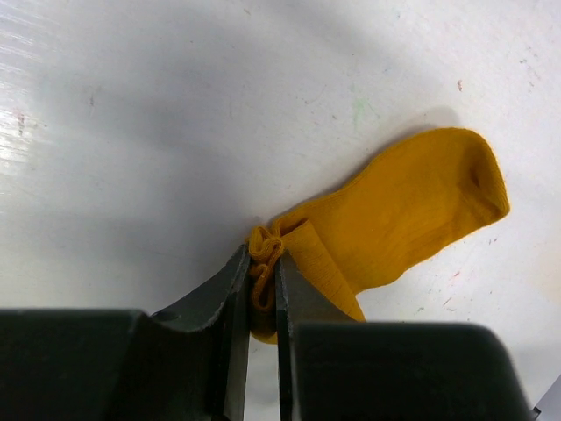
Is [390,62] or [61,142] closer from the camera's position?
[61,142]

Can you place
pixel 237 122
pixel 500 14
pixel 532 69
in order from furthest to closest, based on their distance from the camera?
pixel 532 69
pixel 500 14
pixel 237 122

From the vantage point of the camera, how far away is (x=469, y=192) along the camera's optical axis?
0.197 m

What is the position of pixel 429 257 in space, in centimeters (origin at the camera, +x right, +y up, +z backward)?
(9.4, -2.8, -21.5)

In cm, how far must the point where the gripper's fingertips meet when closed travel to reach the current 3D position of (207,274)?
3.0

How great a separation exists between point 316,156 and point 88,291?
11.0 centimetres

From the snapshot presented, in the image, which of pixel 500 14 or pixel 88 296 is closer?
pixel 88 296

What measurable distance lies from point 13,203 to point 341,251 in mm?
141

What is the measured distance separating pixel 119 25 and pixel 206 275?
102 mm

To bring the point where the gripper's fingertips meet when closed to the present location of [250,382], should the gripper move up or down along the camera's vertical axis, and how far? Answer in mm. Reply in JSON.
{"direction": "down", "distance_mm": 87}

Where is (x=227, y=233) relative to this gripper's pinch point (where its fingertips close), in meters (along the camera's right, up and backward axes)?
(-0.017, 0.008, -0.003)

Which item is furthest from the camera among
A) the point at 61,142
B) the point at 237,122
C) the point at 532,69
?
the point at 532,69

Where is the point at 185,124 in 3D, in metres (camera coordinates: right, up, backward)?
(-0.034, 0.032, -0.123)

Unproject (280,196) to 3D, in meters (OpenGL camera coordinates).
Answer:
(0.000, 0.007, -0.156)

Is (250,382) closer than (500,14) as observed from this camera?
No

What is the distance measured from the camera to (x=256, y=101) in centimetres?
13.1

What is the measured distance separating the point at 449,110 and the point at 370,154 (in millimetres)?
53

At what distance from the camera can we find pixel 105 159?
0.381 ft

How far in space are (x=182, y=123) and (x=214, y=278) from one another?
0.057m

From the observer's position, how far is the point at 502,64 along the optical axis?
18.2 centimetres

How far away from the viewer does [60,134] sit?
10.7 cm

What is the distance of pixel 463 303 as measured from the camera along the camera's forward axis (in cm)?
29.0

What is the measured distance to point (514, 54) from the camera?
0.182m

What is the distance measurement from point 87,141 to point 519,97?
0.748ft

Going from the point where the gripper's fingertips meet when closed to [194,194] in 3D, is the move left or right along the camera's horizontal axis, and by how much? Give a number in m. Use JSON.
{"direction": "left", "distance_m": 0.028}

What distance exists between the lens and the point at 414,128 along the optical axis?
0.570 feet

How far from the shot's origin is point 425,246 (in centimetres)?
20.8
